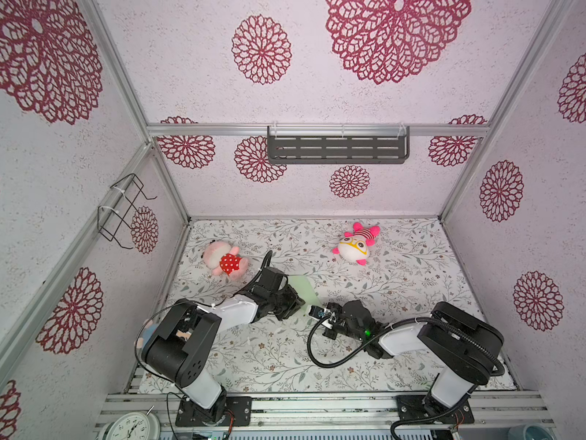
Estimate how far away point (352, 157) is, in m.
0.95
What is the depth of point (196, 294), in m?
1.00
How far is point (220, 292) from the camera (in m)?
1.00
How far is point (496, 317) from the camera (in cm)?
96.3
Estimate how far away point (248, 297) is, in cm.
68.6
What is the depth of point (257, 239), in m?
1.16
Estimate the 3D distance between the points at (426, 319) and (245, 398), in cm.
55.3
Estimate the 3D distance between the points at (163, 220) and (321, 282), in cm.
68.9
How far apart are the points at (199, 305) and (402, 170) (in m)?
0.94
